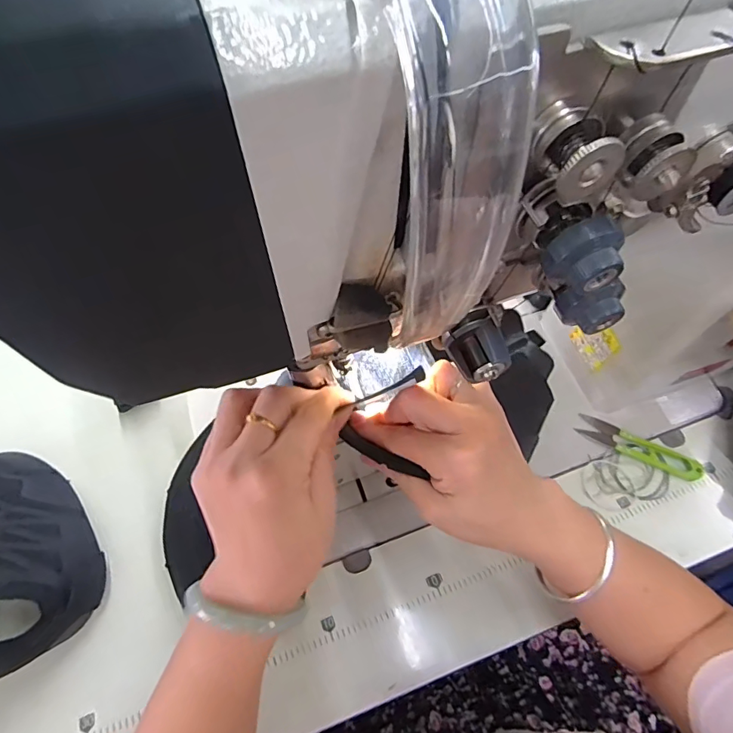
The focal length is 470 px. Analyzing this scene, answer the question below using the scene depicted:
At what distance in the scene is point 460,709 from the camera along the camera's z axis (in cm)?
53.3

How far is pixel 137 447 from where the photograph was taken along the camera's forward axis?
0.504 meters

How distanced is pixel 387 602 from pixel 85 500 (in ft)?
0.997

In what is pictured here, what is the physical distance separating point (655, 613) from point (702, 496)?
207mm

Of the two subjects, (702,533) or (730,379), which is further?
(730,379)

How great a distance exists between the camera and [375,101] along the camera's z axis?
0.103m

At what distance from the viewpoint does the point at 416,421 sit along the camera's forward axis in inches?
10.54

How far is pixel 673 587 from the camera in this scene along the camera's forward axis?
0.314 meters

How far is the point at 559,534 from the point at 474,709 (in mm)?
391

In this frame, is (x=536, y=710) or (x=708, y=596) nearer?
(x=708, y=596)

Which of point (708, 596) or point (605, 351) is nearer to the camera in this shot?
point (708, 596)

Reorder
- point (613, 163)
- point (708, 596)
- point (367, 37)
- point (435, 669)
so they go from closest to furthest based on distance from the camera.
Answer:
1. point (367, 37)
2. point (613, 163)
3. point (708, 596)
4. point (435, 669)

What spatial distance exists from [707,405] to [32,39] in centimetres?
60.6

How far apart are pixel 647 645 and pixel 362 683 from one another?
213 millimetres

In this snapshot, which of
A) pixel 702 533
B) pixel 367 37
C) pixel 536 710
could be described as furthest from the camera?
pixel 536 710

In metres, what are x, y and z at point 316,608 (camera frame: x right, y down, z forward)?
(-0.044, 0.210, 0.410)

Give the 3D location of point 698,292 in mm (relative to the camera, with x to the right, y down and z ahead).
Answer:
(243, -54, 346)

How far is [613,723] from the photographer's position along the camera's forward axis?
467 mm

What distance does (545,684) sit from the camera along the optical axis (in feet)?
1.617

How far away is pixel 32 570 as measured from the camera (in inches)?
15.09

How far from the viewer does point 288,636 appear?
1.294 ft

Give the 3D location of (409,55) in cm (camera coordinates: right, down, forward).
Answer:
(0.9, -6.4, 9.7)
